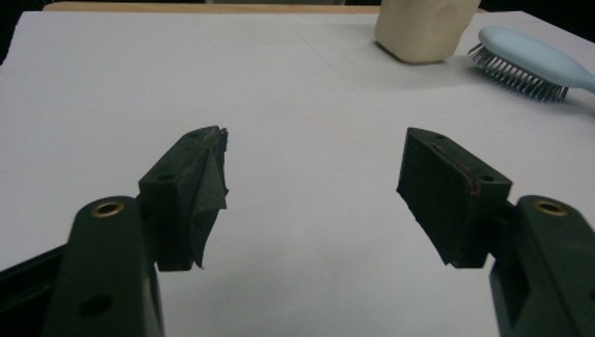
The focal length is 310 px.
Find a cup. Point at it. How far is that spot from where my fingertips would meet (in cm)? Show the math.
Where the fingertips would meet: at (311, 155), depth ≈ 10.8 cm
Cup: at (420, 32), depth ≈ 32.0 cm
Forward = object depth − fingertip depth = 32.0 − 10.8 = 21.2 cm
Right of the fingertips ≈ 12.4 cm
Down from the fingertips ≈ -13.9 cm
Total distance = √(forward² + right² + down²) = √(21.2² + 12.4² + (-13.9)²) = 28.2 cm
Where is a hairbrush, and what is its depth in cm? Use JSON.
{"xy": [533, 63], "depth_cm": 31.7}
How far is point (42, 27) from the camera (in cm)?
29.4
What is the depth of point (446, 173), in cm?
8.6
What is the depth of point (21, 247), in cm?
13.9
